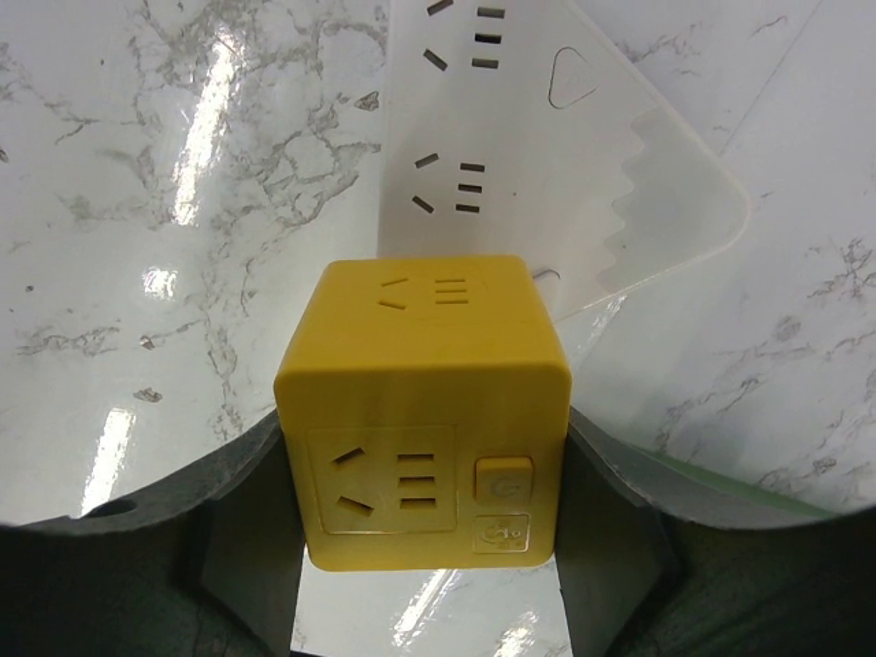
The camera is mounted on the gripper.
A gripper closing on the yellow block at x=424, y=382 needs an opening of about 2.3 inches.
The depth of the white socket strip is 7.3 inches.
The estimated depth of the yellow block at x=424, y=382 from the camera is 4.2 inches.
